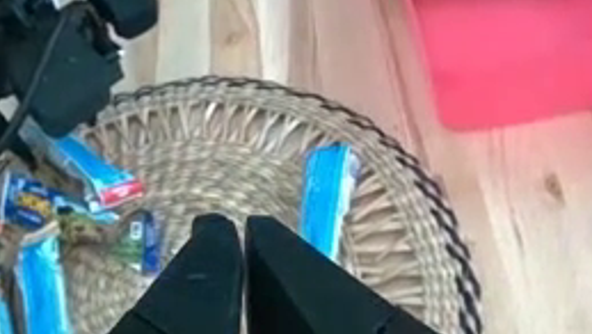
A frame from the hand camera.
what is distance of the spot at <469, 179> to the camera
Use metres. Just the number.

0.483

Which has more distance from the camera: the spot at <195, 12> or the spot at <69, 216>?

spot at <195, 12>

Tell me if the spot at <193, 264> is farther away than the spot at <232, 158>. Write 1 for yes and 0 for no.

0

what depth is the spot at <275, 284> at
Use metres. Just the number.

0.087

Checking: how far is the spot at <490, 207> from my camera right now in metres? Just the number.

0.468

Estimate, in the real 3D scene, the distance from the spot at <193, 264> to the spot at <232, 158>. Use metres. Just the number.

0.432

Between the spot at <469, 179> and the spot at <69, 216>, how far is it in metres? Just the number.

0.256

